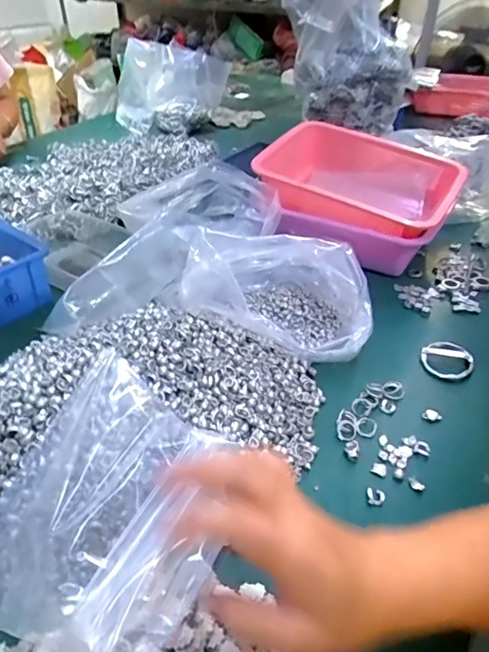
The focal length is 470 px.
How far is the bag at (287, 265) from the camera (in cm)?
60.0
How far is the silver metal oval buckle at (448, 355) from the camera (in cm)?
57.1
